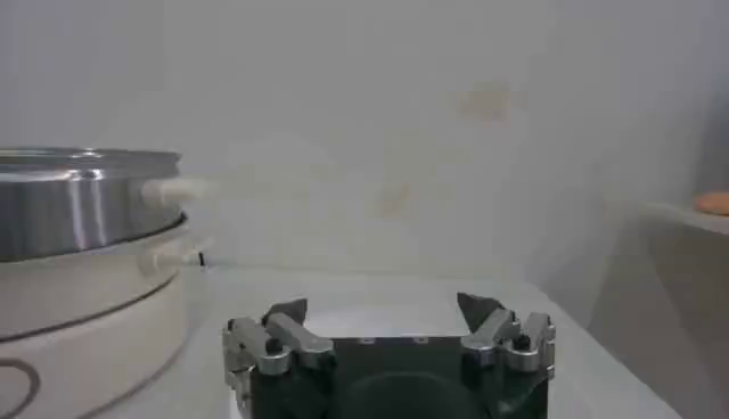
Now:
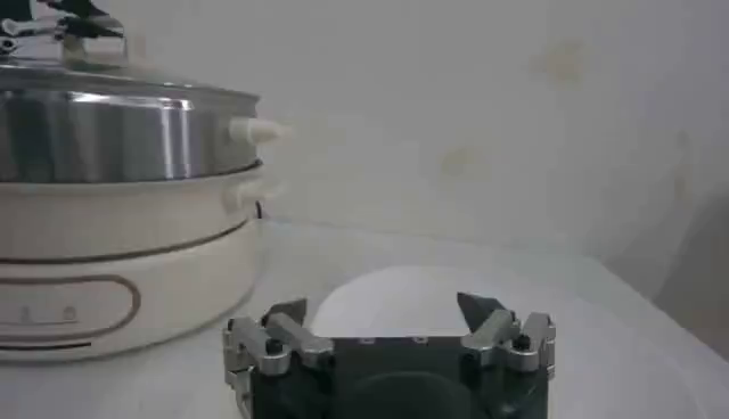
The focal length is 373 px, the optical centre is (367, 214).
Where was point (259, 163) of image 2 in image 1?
[184, 218]
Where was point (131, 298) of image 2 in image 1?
[30, 382]
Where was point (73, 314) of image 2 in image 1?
out of view
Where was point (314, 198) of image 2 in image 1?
[258, 243]
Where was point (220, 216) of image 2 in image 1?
[136, 281]
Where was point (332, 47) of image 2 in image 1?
[269, 95]
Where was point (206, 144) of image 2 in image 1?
[122, 210]
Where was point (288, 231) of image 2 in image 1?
[230, 279]
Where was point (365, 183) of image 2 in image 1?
[307, 226]
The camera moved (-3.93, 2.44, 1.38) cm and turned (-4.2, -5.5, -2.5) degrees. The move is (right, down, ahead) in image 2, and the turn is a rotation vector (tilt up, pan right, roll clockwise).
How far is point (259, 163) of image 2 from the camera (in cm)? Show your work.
Match in image 1: (184, 218)
Lens distortion: small
With the camera's turn undone = (184, 218) rotated by (4.2, 5.5, 2.5) degrees = (227, 184)
Shift in x = 227 - 259 = -32 px
Pixels from centre = 227 - 367 = -140 px
Depth = (focal length * move right - pixels from centre * move ahead) / shift = (373 * (-3.93) - (-140) * 1.38) / (-32) = (-1465.89 - (-193.2)) / (-32) = -1272.69 / (-32) = 39.8 cm
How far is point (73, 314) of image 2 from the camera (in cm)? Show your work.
Match in image 1: out of view, so can't triangulate
Depth by eye ~ 27.9 cm
